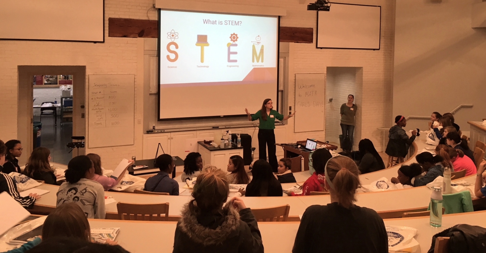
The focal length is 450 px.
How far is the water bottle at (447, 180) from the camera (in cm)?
366.4
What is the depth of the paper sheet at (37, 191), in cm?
435.9
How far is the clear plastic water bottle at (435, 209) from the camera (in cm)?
299.4
